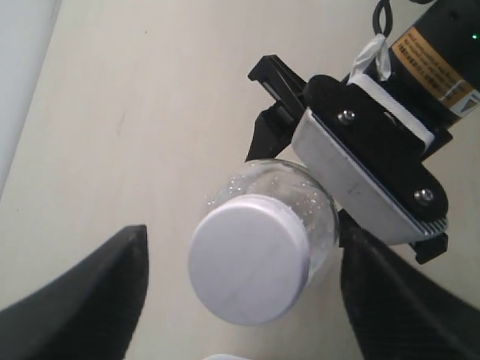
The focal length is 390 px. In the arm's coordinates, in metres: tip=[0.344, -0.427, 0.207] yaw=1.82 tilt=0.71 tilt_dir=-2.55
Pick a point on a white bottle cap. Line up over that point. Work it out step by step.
White bottle cap: at (247, 261)
Where the gripper would land: (259, 257)
Gap right in the image ≈ -0.004 m
Gap up in the image ≈ -0.001 m
Image right, in the arm's axes = (cos(yaw), sin(yaw)) = (cos(1.82), sin(1.82)) = (-0.247, 0.969)
Image up, in the arm's axes = (-sin(yaw), cos(yaw)) = (-0.969, -0.247)
Move = gap right · image right + gap up · image up = -0.004 · (-0.247, 0.969) + (-0.001) · (-0.969, -0.247) = (0.002, -0.004) m
Goal = tip + move = (0.344, -0.427) + (0.002, -0.004) = (0.346, -0.431) m
Distance to move = √(0.002² + (-0.004)²) = 0.004 m
Lined up already (within 0.02 m)? 0.004 < 0.02, so yes
